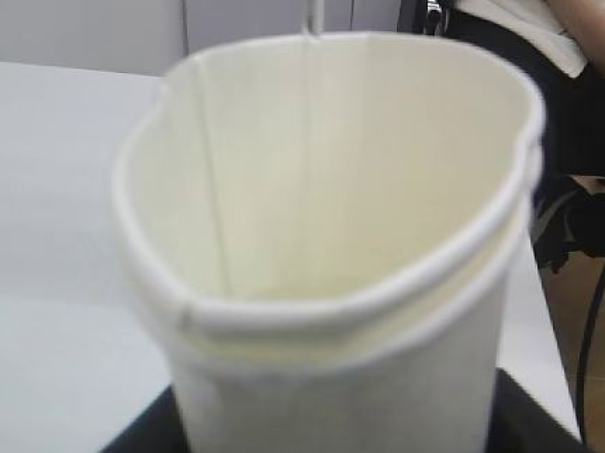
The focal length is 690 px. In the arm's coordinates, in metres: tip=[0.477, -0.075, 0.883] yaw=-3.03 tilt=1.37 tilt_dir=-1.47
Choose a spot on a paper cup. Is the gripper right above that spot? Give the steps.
Paper cup: pixel (336, 345)
Going straight down, the gripper lands: below the picture
Gap right in the picture ≈ -0.004 m
Gap up in the picture ≈ -0.031 m (as if seen from straight overhead; perspective puts the point's pixel above the landing spot)
Picture right, in the arm's axes = (cos(yaw), sin(yaw)) = (cos(-3.03), sin(-3.03)) = (-0.994, -0.111)
Picture up, in the arm's axes = (-sin(yaw), cos(yaw)) = (0.111, -0.994)
Move = gap right * picture right + gap up * picture up = -0.004 * (-0.994, -0.111) + (-0.031) * (0.111, -0.994) = (0.001, 0.031) m
New position = tip + move = (0.477, -0.075) + (0.001, 0.031) = (0.478, -0.044) m
Distance to move = sqrt(0.001^2 + 0.031^2) = 0.031 m
Lined up (within 0.02 m)? 0.031 >= 0.02, so no
